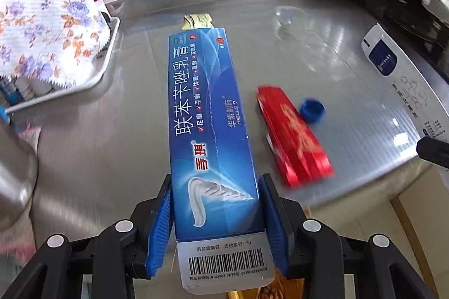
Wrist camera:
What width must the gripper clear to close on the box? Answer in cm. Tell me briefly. I'd put it at 3.7 centimetres.
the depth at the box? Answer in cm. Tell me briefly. About 8.8 centimetres.
